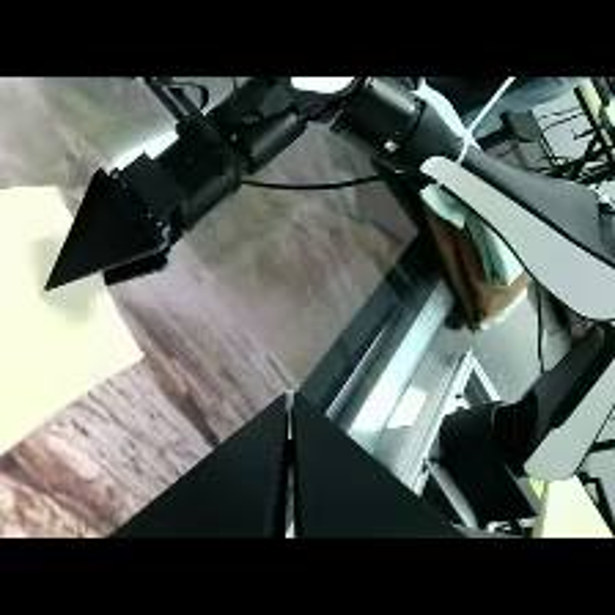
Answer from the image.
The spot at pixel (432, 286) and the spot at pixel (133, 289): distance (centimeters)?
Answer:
My estimate is 52.9 centimeters.
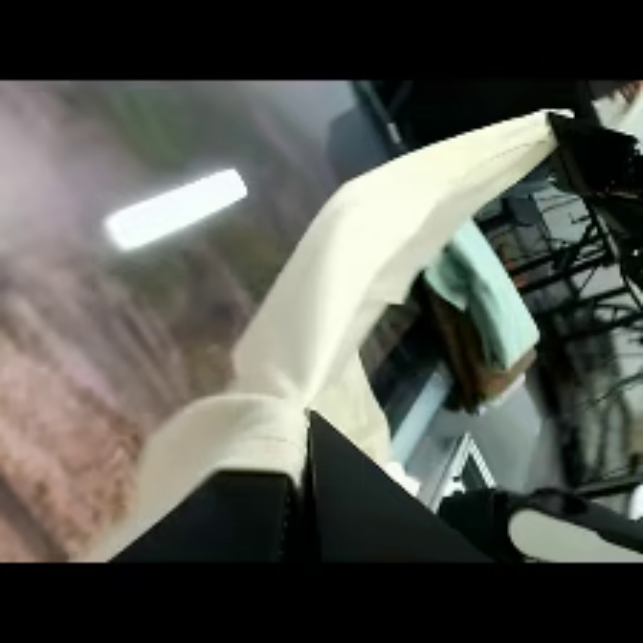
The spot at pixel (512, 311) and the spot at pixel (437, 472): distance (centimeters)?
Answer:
My estimate is 28.8 centimeters.
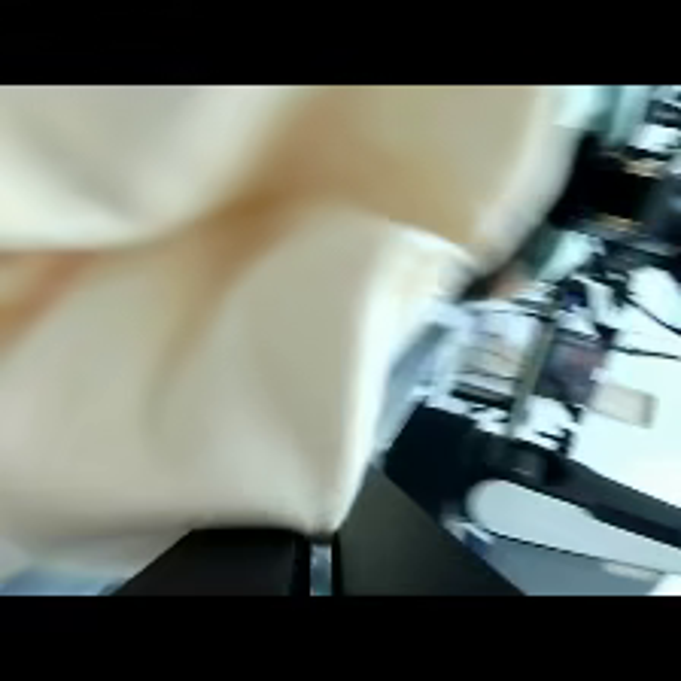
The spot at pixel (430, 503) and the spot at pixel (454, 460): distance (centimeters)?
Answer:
My estimate is 4.5 centimeters.
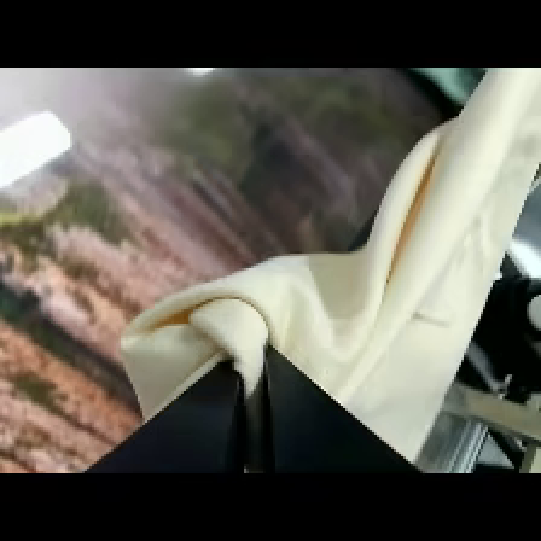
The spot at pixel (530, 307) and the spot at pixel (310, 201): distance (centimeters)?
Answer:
My estimate is 29.4 centimeters.
